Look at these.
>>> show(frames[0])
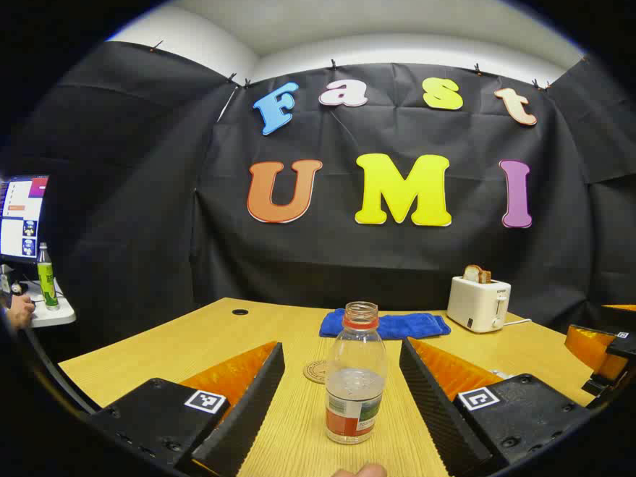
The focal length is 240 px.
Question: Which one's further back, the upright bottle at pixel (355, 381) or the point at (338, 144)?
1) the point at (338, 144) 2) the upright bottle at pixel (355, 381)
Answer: 1

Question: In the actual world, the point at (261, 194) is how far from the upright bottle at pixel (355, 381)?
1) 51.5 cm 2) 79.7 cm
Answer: 2

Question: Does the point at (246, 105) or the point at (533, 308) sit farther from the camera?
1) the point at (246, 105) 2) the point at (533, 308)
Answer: 1

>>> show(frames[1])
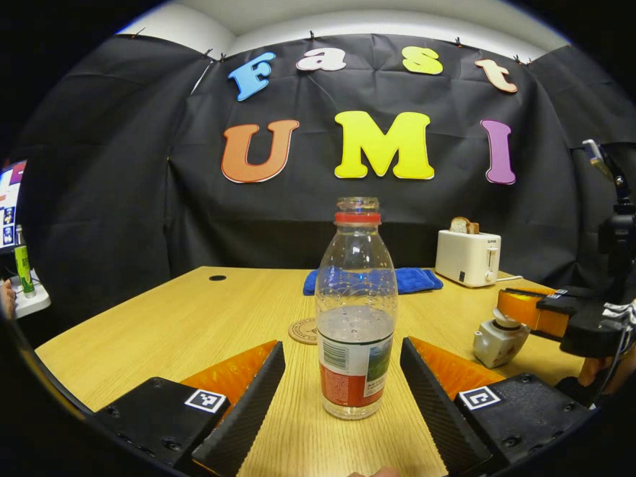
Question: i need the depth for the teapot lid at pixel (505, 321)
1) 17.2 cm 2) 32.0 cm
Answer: 1

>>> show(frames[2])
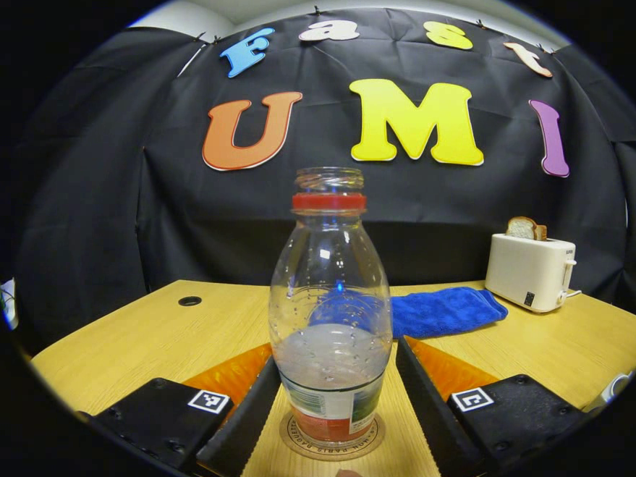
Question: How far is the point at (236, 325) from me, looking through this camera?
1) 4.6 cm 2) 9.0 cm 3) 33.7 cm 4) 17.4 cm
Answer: 3

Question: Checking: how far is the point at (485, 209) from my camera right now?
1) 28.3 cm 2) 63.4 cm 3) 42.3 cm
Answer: 3

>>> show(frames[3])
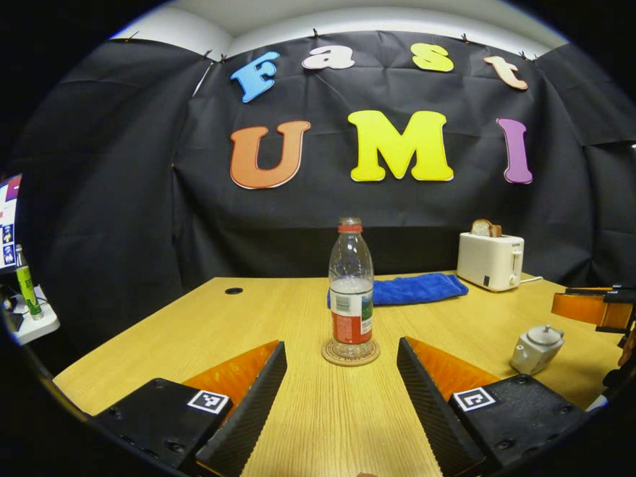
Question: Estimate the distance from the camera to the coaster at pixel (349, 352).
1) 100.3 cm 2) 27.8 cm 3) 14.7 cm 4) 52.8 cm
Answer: 2

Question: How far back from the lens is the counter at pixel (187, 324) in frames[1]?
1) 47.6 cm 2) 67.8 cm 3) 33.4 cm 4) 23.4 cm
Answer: 3

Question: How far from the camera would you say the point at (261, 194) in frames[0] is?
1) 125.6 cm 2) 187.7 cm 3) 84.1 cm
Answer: 3

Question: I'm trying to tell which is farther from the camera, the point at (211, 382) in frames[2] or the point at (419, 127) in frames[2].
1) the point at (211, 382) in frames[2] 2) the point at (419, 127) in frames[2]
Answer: 2

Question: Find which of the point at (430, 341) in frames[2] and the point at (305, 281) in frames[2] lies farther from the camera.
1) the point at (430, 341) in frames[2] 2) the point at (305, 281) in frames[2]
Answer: 1

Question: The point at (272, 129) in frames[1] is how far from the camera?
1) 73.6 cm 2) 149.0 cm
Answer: 1

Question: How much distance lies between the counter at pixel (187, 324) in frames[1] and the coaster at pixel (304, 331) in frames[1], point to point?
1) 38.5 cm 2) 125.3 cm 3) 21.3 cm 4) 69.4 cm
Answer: 3

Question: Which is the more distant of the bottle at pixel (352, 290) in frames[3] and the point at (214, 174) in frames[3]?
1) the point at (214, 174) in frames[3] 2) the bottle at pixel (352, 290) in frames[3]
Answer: 1

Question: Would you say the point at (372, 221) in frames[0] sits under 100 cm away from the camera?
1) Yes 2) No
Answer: 1

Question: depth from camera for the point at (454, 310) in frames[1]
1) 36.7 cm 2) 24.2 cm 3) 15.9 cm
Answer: 1

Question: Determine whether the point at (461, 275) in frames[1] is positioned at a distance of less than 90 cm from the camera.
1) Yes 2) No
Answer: 1

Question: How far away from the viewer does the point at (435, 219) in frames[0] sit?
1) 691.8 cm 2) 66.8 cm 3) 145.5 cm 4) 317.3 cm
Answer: 2

